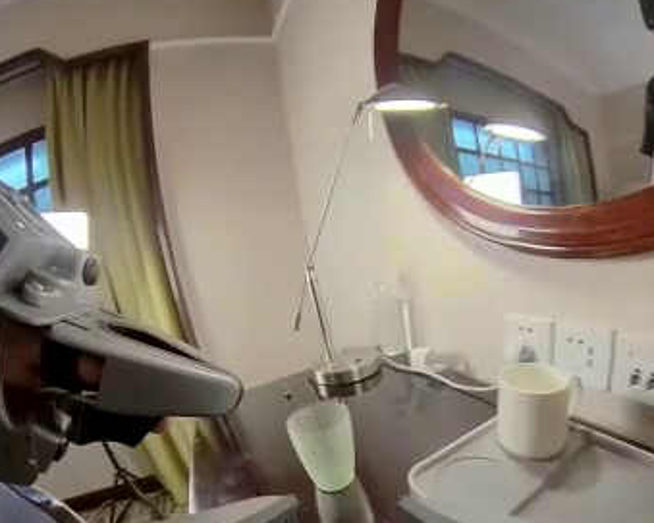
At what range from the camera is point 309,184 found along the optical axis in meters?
1.237

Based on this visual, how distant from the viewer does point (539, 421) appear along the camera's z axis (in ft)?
0.742

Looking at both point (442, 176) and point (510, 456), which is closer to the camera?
point (510, 456)

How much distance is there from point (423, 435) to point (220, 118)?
4.701 feet

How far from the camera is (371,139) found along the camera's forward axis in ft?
2.599

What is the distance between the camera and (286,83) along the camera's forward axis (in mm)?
1315

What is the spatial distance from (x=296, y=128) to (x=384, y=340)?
1.005 meters

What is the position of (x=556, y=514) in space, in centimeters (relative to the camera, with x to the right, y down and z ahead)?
(21.9, 22.2, 15.3)

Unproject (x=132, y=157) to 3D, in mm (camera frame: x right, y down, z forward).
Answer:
(-828, -487, 1181)

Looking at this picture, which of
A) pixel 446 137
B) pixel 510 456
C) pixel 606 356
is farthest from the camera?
pixel 446 137

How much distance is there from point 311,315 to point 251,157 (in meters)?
0.760

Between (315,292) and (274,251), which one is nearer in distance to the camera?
(315,292)

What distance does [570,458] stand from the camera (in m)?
0.212

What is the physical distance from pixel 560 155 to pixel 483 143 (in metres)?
0.142

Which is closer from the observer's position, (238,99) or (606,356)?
(606,356)

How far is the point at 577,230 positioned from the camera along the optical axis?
1.014 feet

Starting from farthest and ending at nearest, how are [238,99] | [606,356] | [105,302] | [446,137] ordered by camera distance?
[238,99] → [105,302] → [446,137] → [606,356]

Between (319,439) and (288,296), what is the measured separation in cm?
104.3

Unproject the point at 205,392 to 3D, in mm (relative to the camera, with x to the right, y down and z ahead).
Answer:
(-66, 66, 137)

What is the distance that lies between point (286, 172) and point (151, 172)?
22.48 inches

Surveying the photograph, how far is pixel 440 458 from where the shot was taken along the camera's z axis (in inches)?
10.68

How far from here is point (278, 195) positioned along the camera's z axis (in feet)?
4.395

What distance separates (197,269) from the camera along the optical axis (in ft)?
3.926
